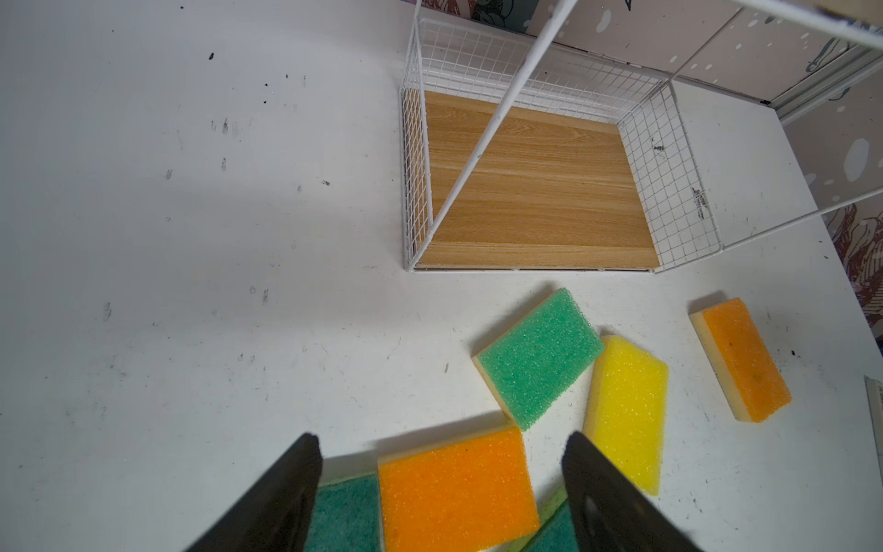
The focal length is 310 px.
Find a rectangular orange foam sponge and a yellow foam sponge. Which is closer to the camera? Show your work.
Rectangular orange foam sponge: pixel (458, 503), depth ~ 22.8 cm
Yellow foam sponge: pixel (623, 428), depth ~ 28.2 cm
Comparison: 22.8 < 28.2
Answer: rectangular orange foam sponge
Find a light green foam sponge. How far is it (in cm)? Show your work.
Pixel: (538, 359)
Opposite edges: (516, 325), (566, 389)
Apparent size = sqrt((566 - 516)**2 + (389 - 325)**2) = 81 px
Physical size ~ 6.9 cm
Depth = focal length * physical size / apparent size = 310 * 6.9 / 81 = 26.4 cm
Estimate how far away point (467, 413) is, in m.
0.267
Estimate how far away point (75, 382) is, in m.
0.203
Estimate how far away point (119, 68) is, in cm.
27.0
